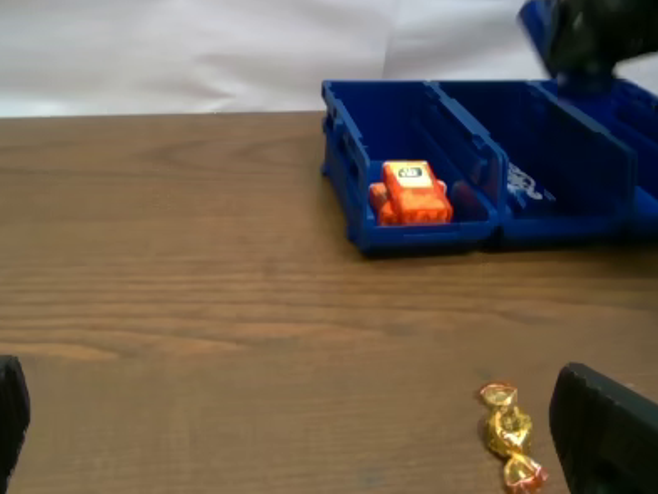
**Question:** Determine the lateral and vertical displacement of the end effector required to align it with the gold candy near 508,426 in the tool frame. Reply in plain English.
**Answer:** It's 0.108 metres right and 0.151 metres down in the gripper's frame.

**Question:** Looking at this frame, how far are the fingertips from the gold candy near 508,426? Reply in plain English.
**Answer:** About 0.225 metres straight-line.

